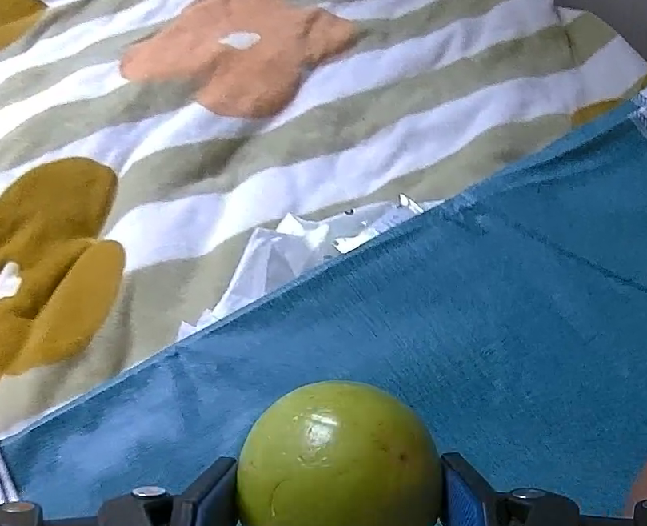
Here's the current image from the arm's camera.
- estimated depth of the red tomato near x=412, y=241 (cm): red tomato not found
- farther from lens, the spot at x=42, y=126 or the spot at x=103, y=264: spot at x=42, y=126
- round green fruit position in the image: x=338, y=483
- estimated depth of the spot at x=1, y=95 (cm): 66.1
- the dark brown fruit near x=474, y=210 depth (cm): not in view
- depth of the teal cloth near x=430, y=299 (cm): 25.5
